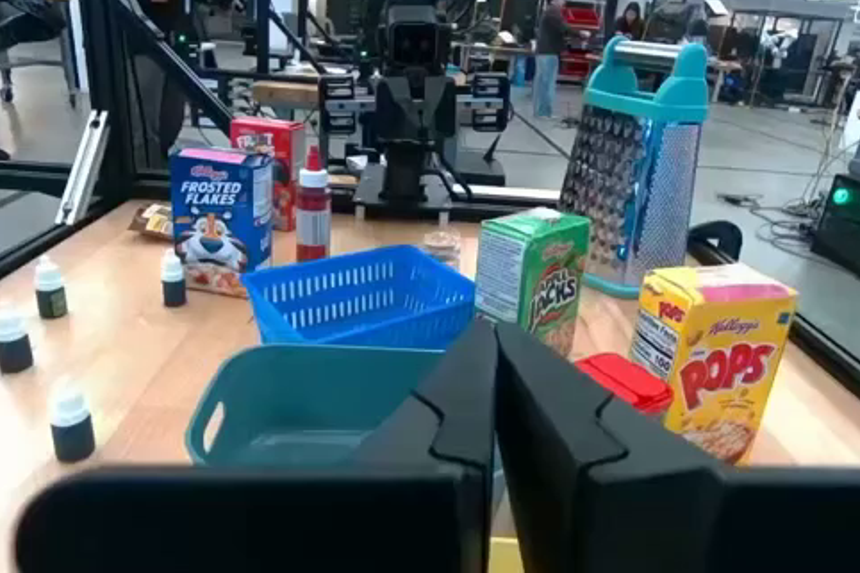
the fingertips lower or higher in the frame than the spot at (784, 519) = higher
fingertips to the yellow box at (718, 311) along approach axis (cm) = 17.6
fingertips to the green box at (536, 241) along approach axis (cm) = 24.8
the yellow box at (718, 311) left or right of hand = right
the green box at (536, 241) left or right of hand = right
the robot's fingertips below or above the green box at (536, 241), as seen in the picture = below
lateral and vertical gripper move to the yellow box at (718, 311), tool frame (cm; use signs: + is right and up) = 13.3, -8.1
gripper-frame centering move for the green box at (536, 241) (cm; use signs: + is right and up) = 4.7, -6.8
